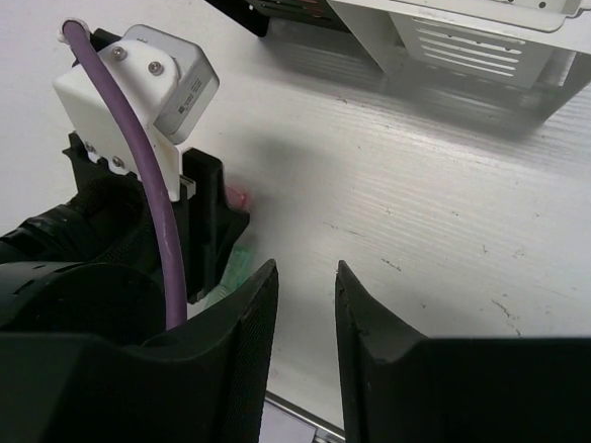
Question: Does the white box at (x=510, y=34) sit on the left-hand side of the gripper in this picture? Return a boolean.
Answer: False

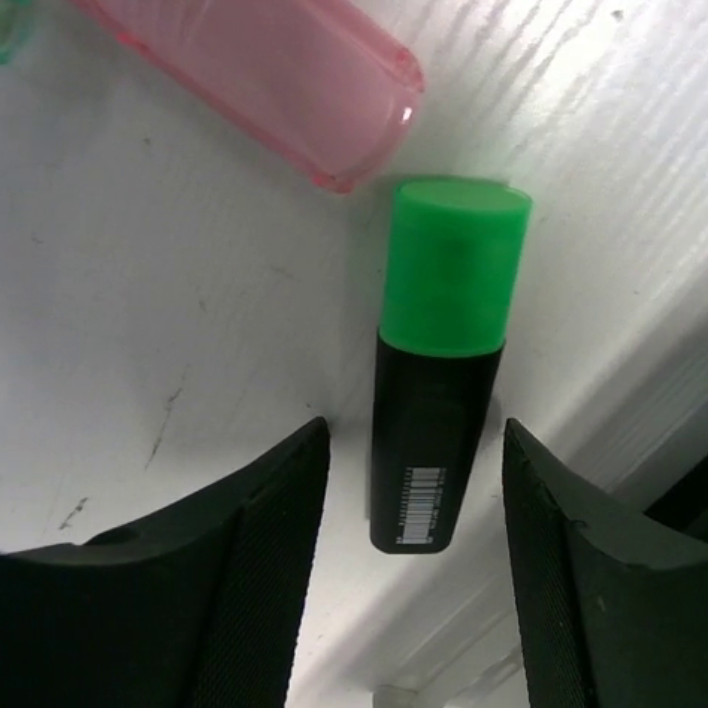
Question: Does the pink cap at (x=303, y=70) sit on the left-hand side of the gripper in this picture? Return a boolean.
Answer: True

